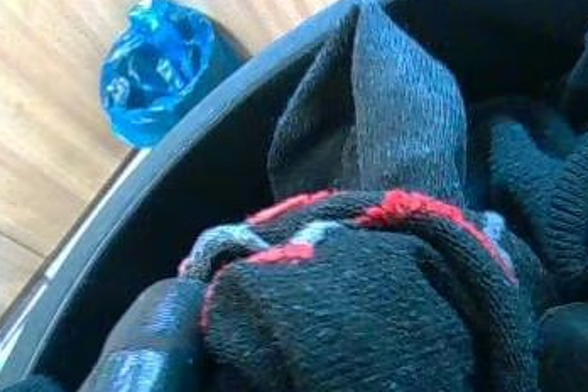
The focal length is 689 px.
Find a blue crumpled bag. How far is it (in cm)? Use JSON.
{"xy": [157, 51], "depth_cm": 110.6}
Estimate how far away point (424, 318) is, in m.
0.080
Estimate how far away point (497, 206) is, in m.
0.150
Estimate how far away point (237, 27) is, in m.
1.052
